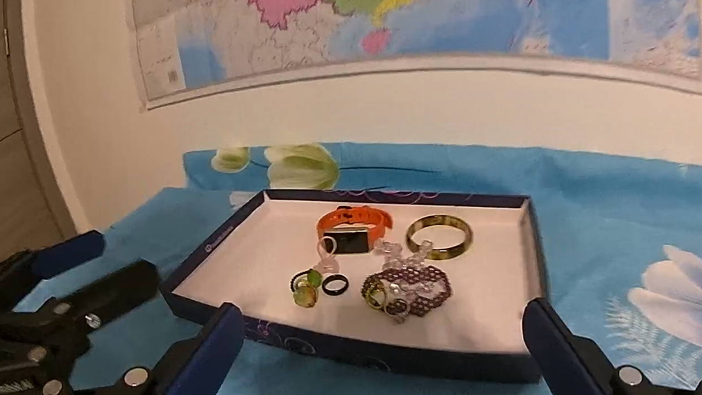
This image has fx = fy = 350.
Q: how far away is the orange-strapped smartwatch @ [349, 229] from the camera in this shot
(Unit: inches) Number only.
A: 12.0
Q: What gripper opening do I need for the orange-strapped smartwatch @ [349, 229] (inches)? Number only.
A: 2.5
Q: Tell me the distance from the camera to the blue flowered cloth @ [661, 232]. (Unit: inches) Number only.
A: 10.7
